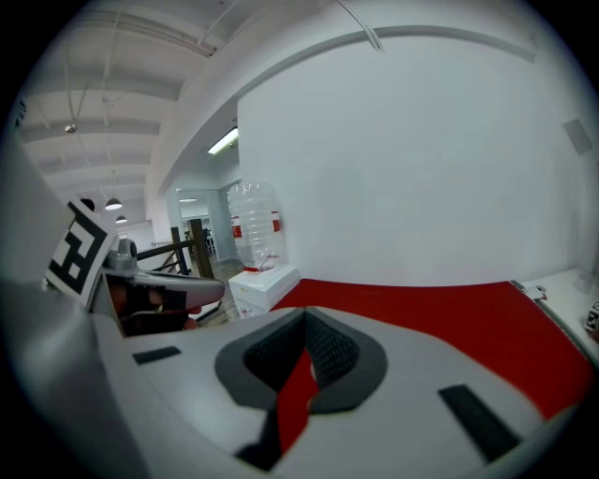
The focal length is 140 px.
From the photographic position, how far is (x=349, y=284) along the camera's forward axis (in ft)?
2.252

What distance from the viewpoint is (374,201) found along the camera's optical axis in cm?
56.9

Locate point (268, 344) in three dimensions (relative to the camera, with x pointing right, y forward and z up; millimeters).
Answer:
(-19, 64, -58)

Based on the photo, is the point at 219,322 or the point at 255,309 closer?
the point at 255,309

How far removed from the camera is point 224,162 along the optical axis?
353.8cm

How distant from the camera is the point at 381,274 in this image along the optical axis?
61.4cm

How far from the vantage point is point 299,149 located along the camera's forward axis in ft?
2.219

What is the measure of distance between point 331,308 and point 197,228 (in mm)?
1910

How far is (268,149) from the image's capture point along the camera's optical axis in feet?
2.505

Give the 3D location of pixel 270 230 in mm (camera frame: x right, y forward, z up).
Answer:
(-152, 668, 32)

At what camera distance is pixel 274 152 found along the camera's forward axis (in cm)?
74.8

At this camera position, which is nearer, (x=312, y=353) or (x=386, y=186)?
(x=312, y=353)

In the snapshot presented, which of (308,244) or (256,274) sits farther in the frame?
(308,244)

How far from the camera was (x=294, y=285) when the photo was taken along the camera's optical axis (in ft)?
2.509

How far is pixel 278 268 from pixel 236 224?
0.325 meters

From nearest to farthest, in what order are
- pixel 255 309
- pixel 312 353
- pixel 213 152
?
pixel 312 353, pixel 255 309, pixel 213 152

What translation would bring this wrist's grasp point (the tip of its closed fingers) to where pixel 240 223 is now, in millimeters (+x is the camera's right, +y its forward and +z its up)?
(-280, 509, 118)

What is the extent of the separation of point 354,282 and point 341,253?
6.63 inches

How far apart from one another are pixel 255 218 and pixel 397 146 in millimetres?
706

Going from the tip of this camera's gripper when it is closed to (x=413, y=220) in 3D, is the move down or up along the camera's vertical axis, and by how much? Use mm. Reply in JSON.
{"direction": "up", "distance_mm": 125}

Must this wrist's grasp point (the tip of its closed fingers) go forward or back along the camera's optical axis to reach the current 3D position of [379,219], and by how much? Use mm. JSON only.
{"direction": "forward", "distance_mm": 468}

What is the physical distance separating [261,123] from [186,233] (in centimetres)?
433.6

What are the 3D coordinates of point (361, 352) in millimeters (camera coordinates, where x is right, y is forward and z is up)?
(26, 50, -51)

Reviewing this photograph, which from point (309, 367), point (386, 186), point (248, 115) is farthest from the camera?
point (248, 115)

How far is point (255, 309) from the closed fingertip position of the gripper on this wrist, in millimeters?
655

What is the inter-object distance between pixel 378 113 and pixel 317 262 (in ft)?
2.609

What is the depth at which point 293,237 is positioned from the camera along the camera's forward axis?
0.802 metres
